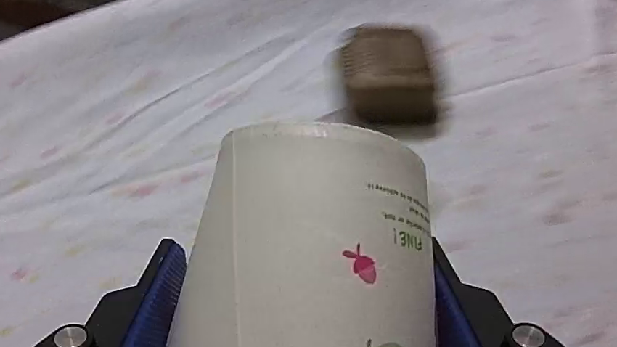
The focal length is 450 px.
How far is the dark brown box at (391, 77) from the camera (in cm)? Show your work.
True span ≈ 6.2 cm
Edges: (338, 77), (438, 77)
Span in pixels = 438 - 338 = 100 px
Depth = focal length × true span / span in pixels = 450 × 6.2 / 100 = 27.9 cm
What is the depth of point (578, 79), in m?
0.298
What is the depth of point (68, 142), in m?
0.274
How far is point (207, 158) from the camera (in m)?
0.268
